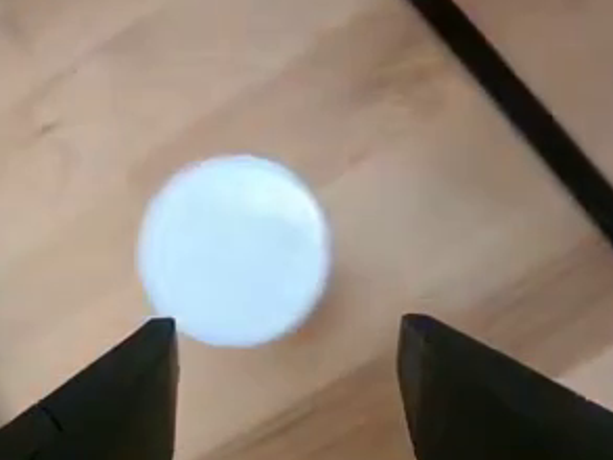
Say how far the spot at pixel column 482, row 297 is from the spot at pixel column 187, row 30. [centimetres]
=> I'd say 13.1 centimeters.
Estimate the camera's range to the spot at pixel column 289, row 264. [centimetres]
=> Approximately 15.0 centimeters.
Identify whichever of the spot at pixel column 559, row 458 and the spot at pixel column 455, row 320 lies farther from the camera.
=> The spot at pixel column 455, row 320 sits farther back.
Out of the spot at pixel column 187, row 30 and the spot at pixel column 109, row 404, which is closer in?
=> The spot at pixel column 109, row 404 is nearer the lens.
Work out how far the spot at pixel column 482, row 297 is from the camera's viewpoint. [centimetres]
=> It's roughly 21.6 centimeters from the lens.
